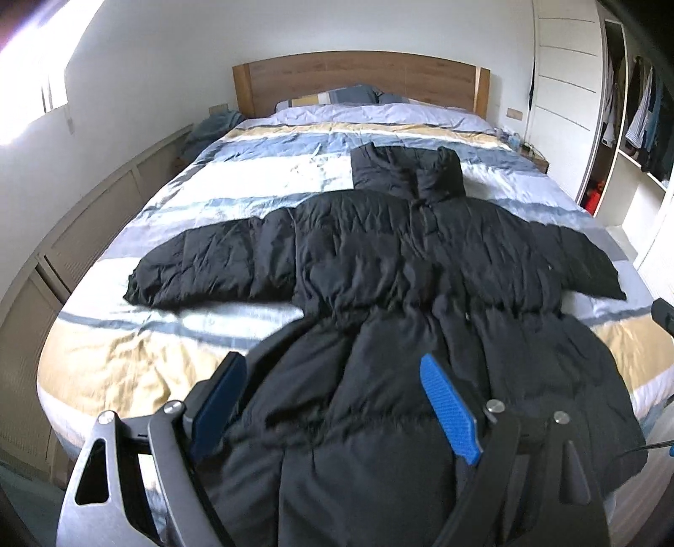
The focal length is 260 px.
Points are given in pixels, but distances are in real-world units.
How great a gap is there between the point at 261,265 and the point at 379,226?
224 mm

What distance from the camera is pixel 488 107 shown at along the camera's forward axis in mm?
1395

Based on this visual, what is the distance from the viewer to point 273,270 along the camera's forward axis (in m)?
0.384

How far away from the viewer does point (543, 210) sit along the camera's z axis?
22.85 inches

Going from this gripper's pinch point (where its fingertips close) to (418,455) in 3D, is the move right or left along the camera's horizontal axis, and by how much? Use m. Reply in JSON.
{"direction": "right", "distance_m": 0.076}

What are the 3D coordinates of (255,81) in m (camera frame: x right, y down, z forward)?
(-0.550, -1.435, 1.344)

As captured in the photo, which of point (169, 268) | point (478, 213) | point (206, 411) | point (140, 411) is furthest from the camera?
point (478, 213)

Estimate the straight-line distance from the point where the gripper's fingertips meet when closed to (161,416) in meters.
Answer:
0.088

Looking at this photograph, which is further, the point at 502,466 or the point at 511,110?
the point at 511,110

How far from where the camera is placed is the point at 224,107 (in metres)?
1.483

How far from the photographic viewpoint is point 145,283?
0.375 m

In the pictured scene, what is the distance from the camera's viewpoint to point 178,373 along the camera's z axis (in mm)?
312

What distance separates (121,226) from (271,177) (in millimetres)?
996

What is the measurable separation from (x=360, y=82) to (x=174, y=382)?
190.0cm

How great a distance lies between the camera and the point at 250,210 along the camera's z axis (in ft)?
1.971

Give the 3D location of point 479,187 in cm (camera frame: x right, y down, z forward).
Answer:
(44.8, -30.0, 66.3)

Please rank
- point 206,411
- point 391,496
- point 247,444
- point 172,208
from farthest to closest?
point 172,208
point 247,444
point 391,496
point 206,411

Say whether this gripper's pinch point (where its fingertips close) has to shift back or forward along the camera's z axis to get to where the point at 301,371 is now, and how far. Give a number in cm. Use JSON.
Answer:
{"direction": "forward", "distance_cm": 13.0}

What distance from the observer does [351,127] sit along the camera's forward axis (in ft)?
3.808

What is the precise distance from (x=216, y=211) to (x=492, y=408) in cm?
69.1

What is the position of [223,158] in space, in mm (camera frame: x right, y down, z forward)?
(-469, -540, 938)

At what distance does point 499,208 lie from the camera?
489mm

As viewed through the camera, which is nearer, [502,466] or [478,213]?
[502,466]

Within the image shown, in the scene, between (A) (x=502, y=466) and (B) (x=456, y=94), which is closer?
(A) (x=502, y=466)

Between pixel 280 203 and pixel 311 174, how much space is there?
18.3 cm

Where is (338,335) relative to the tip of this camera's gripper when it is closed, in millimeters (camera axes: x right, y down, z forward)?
(7, 24, 167)

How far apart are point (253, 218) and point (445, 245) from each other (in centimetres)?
37.2
